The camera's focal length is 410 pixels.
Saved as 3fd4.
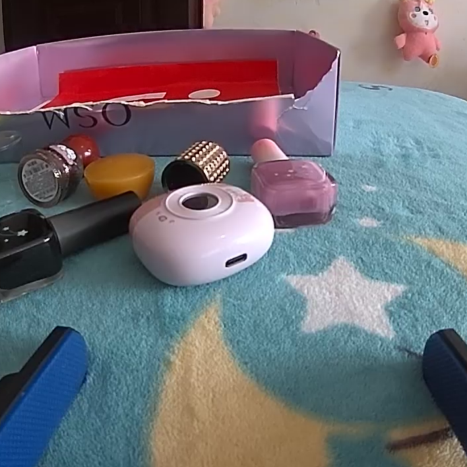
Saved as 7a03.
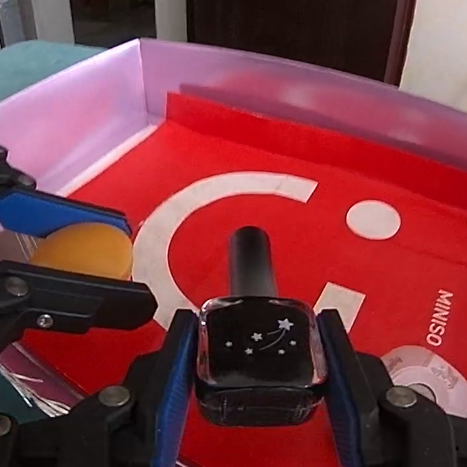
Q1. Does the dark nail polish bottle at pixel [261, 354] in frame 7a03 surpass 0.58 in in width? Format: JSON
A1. {"estimate": true}

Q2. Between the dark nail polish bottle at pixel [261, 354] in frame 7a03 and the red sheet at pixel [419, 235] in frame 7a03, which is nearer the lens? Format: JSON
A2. {"estimate": "dark nail polish bottle"}

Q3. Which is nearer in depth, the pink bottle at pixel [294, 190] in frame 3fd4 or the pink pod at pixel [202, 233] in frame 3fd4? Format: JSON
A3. {"estimate": "pink pod"}

